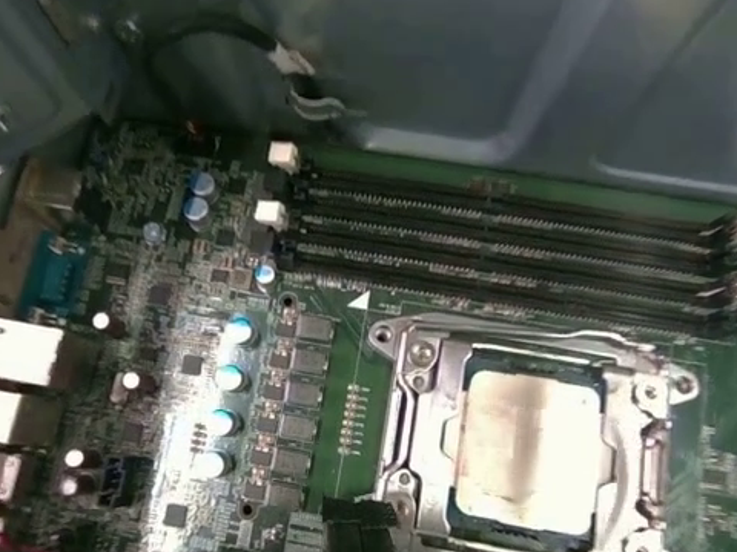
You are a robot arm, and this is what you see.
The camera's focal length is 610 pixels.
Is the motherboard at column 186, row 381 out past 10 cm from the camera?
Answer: yes
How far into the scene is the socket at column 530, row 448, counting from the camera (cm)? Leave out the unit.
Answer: 18.3
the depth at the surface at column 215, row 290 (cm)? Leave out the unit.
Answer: 20.1
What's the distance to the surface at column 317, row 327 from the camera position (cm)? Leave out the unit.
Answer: 19.6
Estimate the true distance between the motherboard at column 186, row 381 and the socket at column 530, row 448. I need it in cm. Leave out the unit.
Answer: 10.9
